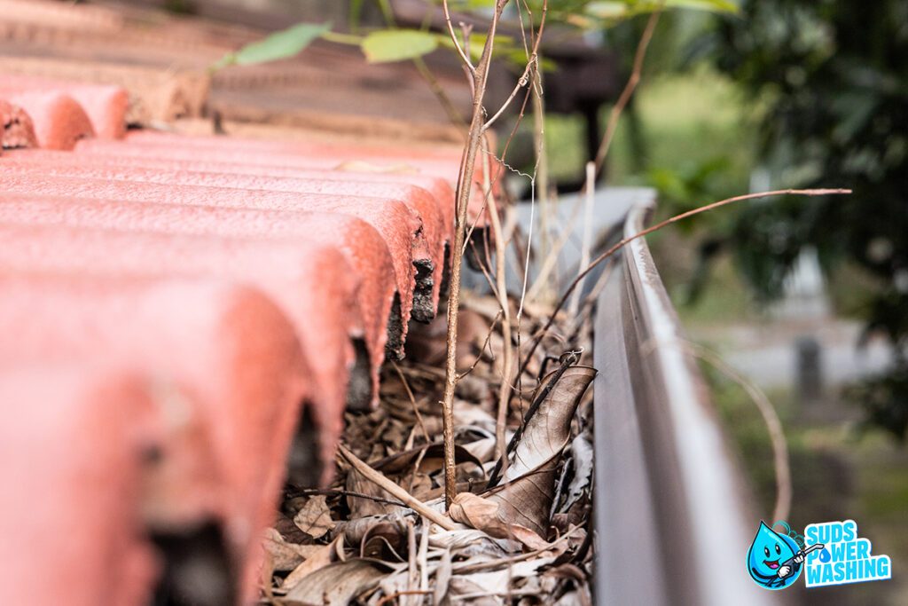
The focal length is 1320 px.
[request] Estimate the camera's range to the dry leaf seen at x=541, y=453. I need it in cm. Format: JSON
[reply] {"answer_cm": 79.1}
